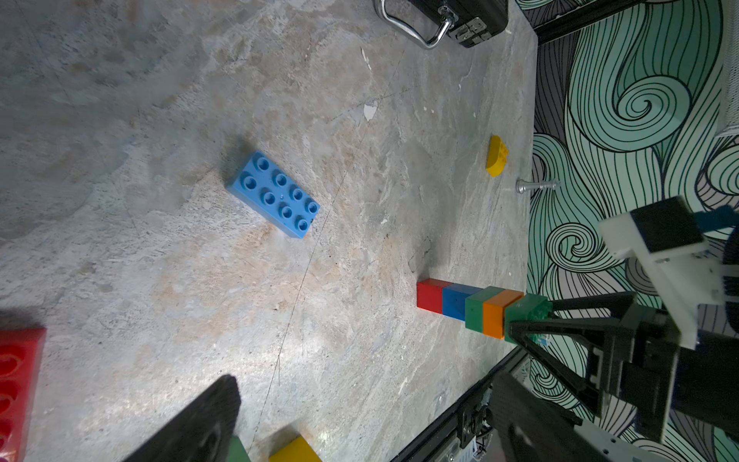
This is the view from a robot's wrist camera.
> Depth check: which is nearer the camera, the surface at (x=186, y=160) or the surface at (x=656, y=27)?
The surface at (x=186, y=160)
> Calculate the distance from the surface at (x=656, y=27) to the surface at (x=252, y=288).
Approx. 88.9 cm
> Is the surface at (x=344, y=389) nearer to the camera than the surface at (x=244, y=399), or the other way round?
The surface at (x=244, y=399)
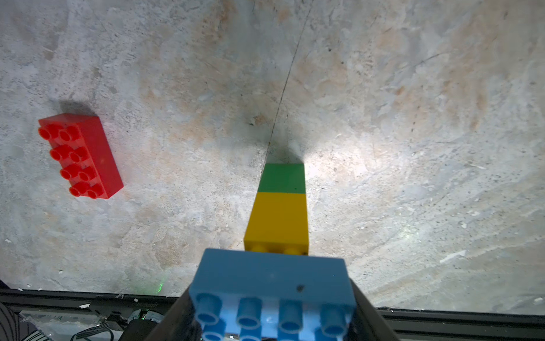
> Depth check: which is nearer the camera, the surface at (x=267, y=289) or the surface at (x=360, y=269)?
The surface at (x=267, y=289)
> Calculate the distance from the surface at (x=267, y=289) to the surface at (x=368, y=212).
Approx. 13.0 cm
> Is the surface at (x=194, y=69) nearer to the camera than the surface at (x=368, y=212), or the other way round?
The surface at (x=194, y=69)
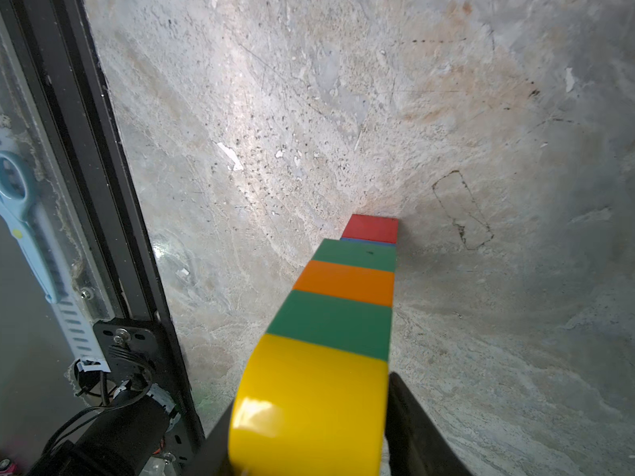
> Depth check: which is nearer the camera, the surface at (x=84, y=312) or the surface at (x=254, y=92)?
The surface at (x=254, y=92)
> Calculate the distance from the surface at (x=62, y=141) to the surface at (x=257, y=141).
Approx. 15.1 cm
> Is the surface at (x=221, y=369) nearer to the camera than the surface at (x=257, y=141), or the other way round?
The surface at (x=257, y=141)
